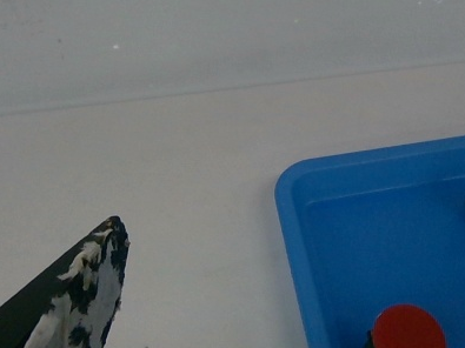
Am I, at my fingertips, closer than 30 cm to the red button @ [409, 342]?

yes

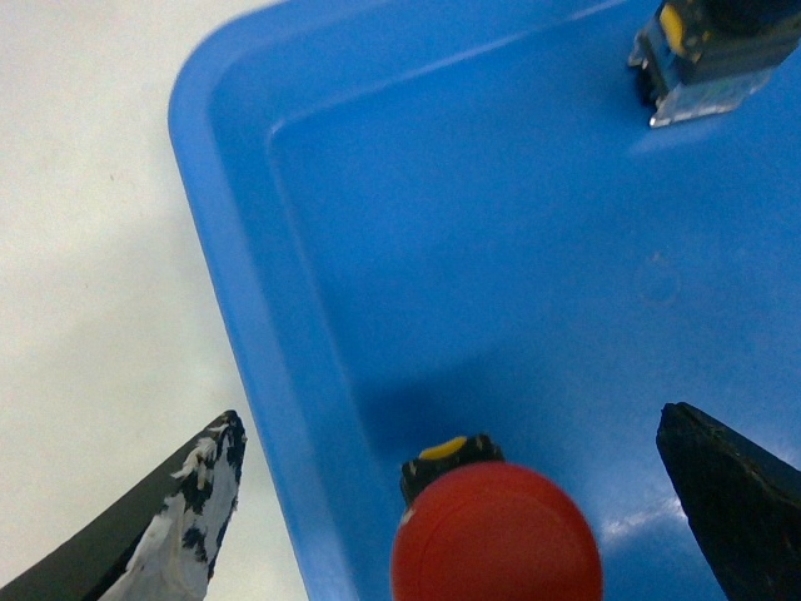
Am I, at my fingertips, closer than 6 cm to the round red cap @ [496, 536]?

yes

